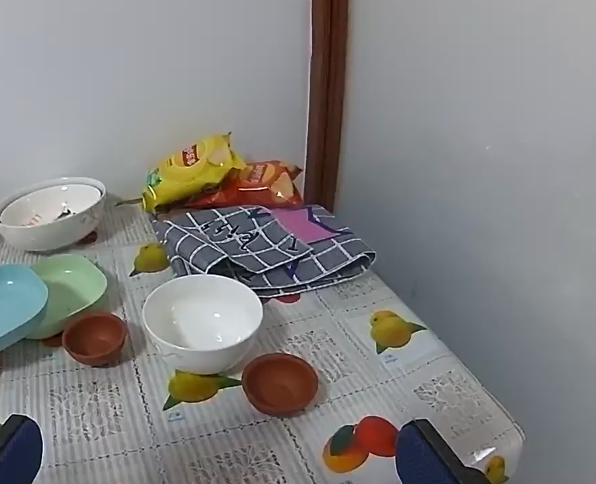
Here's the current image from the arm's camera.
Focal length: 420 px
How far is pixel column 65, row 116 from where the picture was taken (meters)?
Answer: The camera is 0.635 meters from pixel column 65, row 116.
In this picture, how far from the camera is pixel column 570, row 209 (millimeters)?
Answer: Close to 429 millimeters.
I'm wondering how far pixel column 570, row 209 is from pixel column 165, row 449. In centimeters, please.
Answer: ~51.3 centimeters
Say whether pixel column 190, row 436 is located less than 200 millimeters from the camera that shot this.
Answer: Nope.
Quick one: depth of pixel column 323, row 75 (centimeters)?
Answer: That's 79.4 centimeters.
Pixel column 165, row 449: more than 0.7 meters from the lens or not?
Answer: Nope.
